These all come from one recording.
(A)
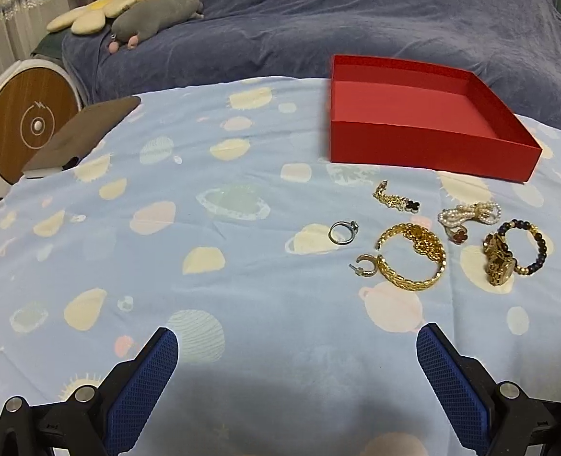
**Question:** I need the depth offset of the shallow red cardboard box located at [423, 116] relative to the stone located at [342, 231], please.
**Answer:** 0.121 m

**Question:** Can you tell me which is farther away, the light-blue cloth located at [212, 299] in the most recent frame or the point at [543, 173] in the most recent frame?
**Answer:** The point at [543, 173] in the most recent frame

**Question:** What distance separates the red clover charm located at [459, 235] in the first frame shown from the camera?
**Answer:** 0.216 m

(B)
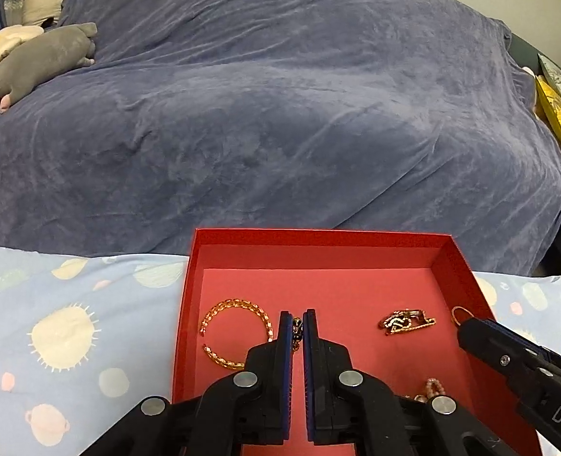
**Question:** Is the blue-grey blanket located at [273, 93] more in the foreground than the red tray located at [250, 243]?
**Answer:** Nope

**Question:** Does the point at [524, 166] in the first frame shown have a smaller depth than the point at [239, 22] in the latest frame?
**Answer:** Yep

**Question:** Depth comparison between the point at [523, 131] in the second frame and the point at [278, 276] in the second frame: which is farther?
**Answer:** The point at [523, 131] in the second frame

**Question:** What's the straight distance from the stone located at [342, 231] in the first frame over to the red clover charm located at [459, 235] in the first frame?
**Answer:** 0.101 m

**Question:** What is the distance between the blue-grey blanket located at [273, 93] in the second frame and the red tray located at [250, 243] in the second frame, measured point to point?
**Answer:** 0.491 m

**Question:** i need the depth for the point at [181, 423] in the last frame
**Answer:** 0.066 m

